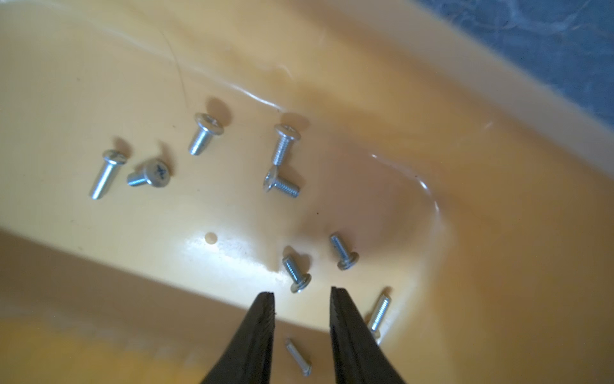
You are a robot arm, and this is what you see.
| camera depth of point column 178, row 84 (inches) | 3.3 |
| point column 481, row 318 distance to camera (inches) | 3.4 |
| point column 204, row 143 depth (inches) | 3.6 |
| farther of point column 203, row 364 and point column 174, row 112 | point column 203, row 364 |
